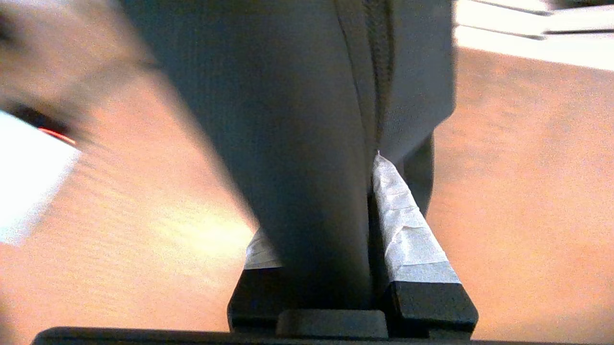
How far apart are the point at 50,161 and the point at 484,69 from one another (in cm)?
86.4

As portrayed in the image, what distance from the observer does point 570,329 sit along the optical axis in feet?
4.200

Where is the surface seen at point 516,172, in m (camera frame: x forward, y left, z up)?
(0.860, -0.582, 0.011)

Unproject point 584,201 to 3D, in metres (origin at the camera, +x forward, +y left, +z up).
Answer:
(1.002, -0.900, -0.083)

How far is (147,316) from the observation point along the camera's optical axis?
2.272 ft

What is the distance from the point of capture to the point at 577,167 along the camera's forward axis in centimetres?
92.8

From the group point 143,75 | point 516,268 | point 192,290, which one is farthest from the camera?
point 516,268

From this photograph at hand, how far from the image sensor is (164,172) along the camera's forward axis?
590 millimetres

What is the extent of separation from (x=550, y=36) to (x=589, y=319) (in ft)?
4.402

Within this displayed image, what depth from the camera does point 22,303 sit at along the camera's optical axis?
0.603 metres

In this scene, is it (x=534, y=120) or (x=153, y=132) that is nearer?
(x=153, y=132)

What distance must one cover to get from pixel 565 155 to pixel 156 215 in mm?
1088

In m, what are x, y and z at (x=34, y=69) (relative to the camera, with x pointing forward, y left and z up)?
(0.477, 0.419, 0.164)

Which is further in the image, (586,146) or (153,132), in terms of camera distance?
(586,146)

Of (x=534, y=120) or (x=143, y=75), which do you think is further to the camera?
(x=534, y=120)

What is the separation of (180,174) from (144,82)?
0.176 meters

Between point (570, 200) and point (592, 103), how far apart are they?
0.309 metres

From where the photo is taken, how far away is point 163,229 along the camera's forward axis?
2.065 feet

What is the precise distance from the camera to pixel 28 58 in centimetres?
47.0

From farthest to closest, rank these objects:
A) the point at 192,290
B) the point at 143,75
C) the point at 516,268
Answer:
1. the point at 516,268
2. the point at 192,290
3. the point at 143,75

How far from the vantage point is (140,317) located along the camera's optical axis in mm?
688

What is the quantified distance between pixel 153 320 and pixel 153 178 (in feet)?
1.132

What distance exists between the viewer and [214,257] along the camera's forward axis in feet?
2.236
